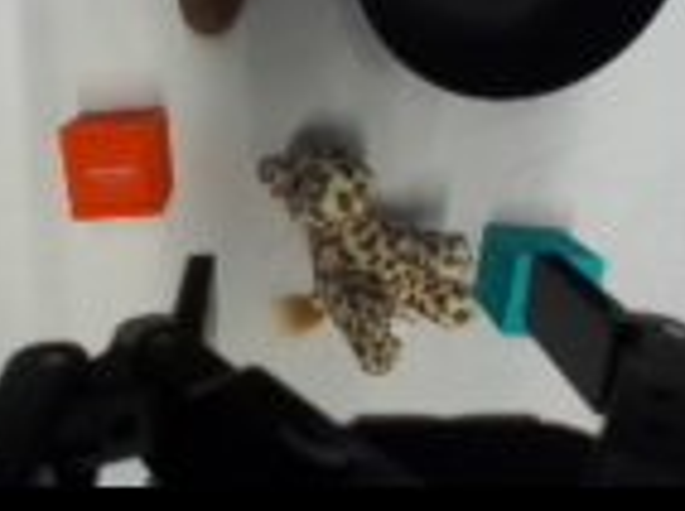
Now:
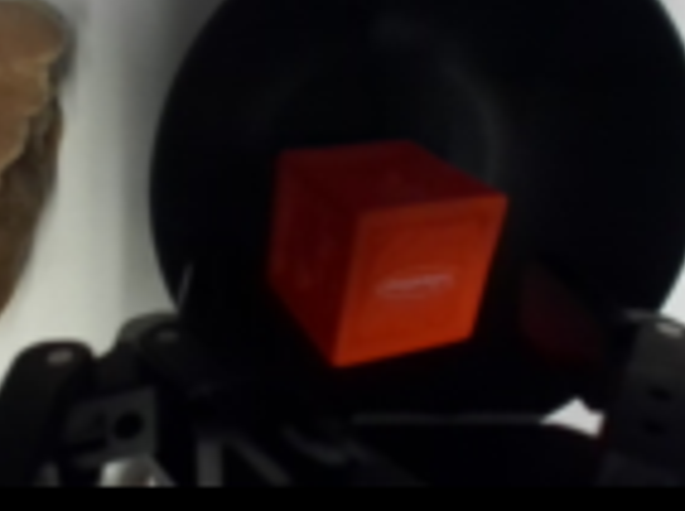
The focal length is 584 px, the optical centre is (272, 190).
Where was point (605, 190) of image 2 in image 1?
out of view
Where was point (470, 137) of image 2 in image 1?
out of view
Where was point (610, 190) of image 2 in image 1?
out of view
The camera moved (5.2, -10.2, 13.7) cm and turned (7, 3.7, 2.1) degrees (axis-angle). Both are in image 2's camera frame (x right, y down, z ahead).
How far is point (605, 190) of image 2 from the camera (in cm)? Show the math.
Match in image 1: out of view, so can't triangulate
Depth by eye ≈ 21.4 cm
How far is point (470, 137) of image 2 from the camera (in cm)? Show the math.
Match in image 1: out of view, so can't triangulate
Depth by eye ≈ 23.9 cm
